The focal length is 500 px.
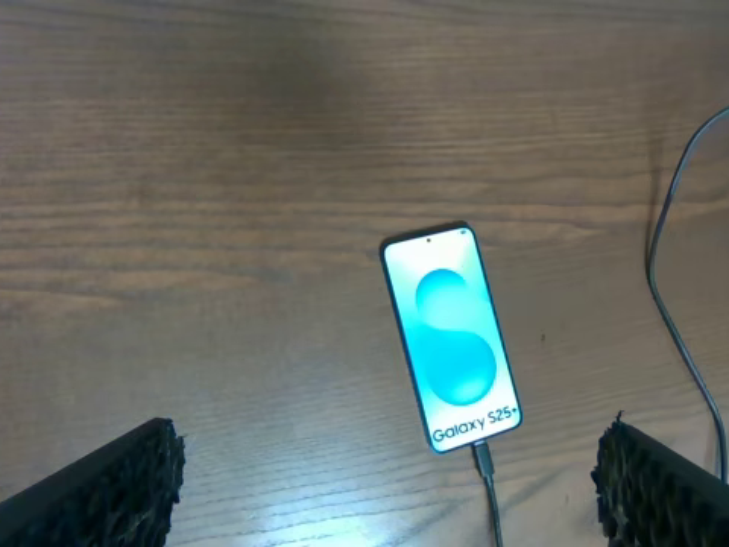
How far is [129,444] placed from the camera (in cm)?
8.2

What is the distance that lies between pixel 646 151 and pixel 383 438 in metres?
0.341

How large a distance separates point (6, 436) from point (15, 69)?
0.238 meters

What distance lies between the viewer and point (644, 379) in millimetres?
400

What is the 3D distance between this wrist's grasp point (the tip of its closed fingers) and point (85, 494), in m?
0.050

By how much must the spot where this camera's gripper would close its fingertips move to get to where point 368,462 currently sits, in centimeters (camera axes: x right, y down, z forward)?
(-0.2, 10.1, 25.5)

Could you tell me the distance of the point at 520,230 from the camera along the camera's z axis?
0.395 metres

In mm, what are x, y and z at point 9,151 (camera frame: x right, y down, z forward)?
(-230, -80, 333)

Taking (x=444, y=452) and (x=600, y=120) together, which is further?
(x=600, y=120)

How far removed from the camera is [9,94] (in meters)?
0.337

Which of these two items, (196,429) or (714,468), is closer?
(196,429)

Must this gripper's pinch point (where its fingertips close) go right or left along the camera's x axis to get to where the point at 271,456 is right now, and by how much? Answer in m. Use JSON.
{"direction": "left", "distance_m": 0.068}

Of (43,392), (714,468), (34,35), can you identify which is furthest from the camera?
(714,468)

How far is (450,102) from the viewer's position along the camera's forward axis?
397 mm

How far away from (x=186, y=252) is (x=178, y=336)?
0.186 ft

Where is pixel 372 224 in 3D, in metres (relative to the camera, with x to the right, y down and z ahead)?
(0.007, -0.037, 0.373)

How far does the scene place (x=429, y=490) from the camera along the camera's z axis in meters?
0.356

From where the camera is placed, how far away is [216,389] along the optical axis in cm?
33.8

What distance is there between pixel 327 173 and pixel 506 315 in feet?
0.579

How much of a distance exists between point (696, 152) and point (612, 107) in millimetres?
96

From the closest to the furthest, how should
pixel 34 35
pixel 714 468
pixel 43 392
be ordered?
pixel 43 392
pixel 34 35
pixel 714 468

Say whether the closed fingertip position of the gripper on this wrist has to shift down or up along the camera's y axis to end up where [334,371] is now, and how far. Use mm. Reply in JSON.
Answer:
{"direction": "down", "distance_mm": 36}

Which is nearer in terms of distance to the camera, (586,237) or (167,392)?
(167,392)

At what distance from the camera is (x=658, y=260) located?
0.417 metres

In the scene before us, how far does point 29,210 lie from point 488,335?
0.325 m

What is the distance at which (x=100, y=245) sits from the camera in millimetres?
336

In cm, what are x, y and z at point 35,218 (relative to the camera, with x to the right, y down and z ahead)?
(-21.3, -3.6, 33.1)
